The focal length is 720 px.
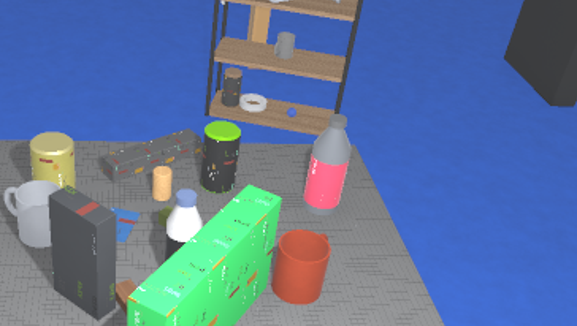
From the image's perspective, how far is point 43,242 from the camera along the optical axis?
112.2cm

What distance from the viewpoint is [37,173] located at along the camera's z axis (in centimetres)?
118.9

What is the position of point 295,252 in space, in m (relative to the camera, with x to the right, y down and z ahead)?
(0.010, 0.144, 1.148)

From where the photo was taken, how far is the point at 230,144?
1.268 meters

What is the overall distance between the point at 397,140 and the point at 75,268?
211.9 centimetres

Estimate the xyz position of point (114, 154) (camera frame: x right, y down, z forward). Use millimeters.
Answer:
(-325, -17, 1321)

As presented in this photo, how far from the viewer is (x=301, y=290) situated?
1.091 meters

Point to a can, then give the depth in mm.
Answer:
(219, 157), 1276 mm

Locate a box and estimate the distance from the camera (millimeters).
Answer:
[149,154], 1337 millimeters

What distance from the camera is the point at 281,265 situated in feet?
3.560

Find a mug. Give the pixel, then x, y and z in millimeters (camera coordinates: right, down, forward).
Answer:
(295, 274), at (10, 168, 1075)

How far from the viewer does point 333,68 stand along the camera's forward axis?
283.2 cm

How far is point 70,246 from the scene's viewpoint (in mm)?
973

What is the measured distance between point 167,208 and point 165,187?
5.4 centimetres

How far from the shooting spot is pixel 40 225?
3.615 feet
